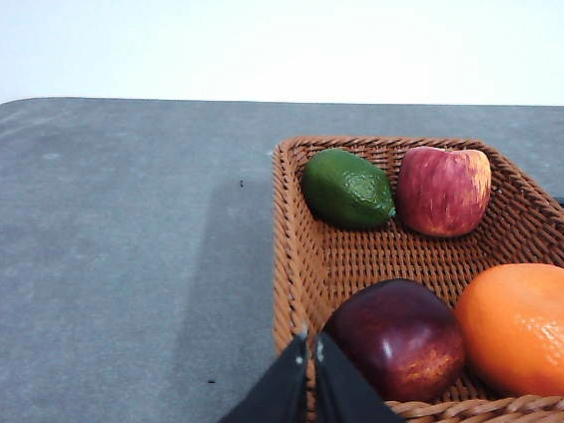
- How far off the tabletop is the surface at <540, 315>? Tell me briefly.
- It's 70 millimetres up.
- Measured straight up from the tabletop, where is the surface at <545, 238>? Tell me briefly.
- It's 49 millimetres up.
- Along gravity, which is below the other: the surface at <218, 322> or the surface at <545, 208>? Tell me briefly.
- The surface at <218, 322> is lower.
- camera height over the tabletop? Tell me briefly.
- The camera is at 210 millimetres.
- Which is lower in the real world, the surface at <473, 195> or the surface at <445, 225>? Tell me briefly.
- It's the surface at <445, 225>.
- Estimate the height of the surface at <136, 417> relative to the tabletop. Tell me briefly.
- It's 0 millimetres up.
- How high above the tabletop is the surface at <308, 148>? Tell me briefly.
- Its height is 57 millimetres.
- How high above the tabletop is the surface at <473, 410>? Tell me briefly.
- It's 68 millimetres up.
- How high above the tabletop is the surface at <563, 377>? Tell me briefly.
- It's 53 millimetres up.
